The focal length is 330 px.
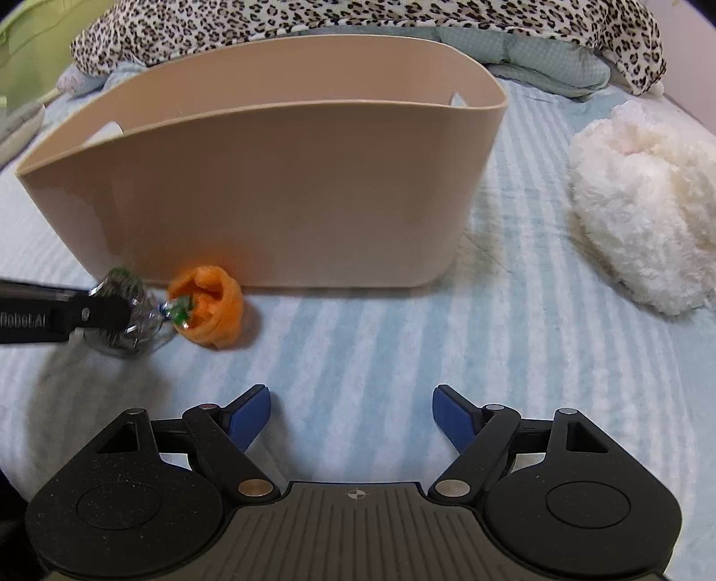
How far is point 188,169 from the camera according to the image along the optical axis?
11.2cm

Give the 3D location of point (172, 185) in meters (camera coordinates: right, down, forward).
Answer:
(-0.078, -0.055, 0.119)

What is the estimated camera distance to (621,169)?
15.7cm

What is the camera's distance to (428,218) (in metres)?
0.14

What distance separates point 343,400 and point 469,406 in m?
0.07

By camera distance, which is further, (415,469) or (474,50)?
(474,50)

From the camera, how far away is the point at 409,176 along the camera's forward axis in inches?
4.76

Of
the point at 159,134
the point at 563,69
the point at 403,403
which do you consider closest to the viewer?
the point at 159,134

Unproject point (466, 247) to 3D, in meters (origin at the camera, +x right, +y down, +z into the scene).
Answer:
(0.074, -0.045, 0.215)

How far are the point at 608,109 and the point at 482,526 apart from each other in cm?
71.0

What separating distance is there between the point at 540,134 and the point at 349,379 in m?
0.41

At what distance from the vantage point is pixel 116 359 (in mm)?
165

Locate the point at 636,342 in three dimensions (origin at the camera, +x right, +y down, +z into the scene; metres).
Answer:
(0.197, 0.020, 0.174)

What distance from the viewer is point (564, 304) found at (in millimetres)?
189

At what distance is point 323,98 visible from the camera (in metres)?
0.25

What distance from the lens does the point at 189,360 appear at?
16.8cm

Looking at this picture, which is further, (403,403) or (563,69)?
(563,69)

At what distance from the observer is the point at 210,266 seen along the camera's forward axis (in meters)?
0.17

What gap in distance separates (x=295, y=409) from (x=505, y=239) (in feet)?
0.60

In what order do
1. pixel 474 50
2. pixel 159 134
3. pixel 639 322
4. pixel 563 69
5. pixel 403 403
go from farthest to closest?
pixel 474 50 > pixel 563 69 > pixel 639 322 > pixel 403 403 > pixel 159 134

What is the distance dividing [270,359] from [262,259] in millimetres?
52

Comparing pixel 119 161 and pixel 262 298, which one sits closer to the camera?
pixel 119 161

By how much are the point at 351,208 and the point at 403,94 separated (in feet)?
0.60
